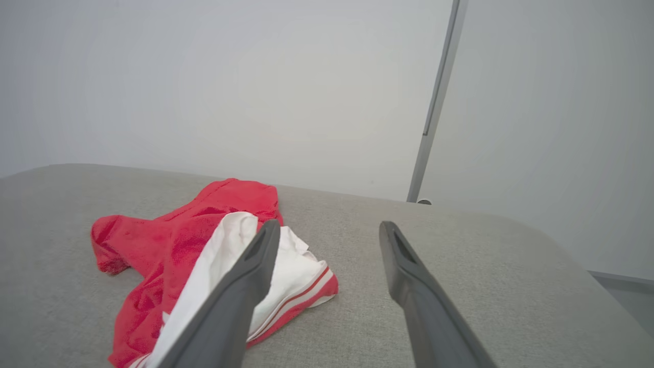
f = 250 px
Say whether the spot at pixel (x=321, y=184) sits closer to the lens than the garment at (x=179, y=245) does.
No.
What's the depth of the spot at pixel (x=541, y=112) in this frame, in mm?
About 535 mm.
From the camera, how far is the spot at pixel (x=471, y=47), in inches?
19.8 in.
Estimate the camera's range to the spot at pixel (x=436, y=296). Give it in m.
It's 0.068 m away.
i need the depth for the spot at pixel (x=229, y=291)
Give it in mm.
Approximately 71 mm.
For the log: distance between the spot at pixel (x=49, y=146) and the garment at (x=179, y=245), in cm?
Around 87.8 cm, point to point.
